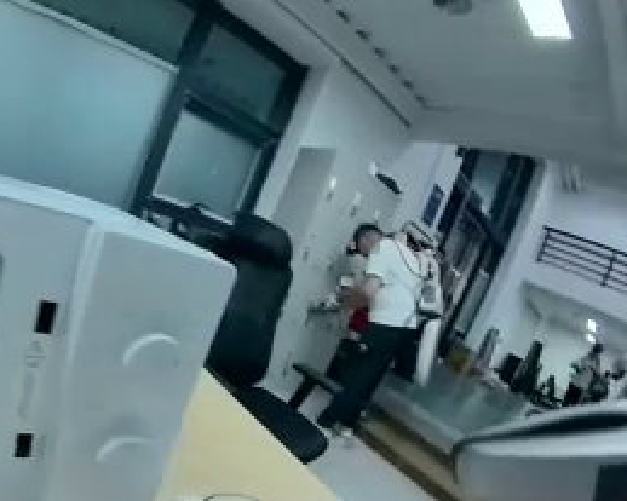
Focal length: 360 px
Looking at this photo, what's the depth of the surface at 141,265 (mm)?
Around 192 mm
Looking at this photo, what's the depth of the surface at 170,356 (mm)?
Around 203 mm
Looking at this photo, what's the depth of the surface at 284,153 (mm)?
Around 2887 mm
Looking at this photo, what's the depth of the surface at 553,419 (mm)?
Around 153 mm
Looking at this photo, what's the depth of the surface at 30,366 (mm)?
Around 177 mm
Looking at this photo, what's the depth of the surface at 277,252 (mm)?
Around 1449 mm
